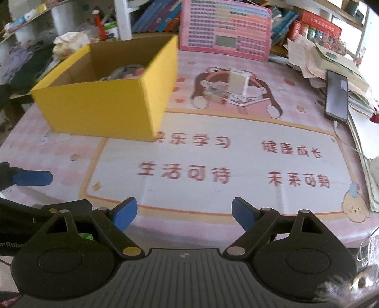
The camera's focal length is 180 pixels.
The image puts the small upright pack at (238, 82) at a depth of 355 mm.
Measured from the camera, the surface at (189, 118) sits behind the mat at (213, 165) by 61 mm.
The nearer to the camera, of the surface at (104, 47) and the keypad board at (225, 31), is the surface at (104, 47).
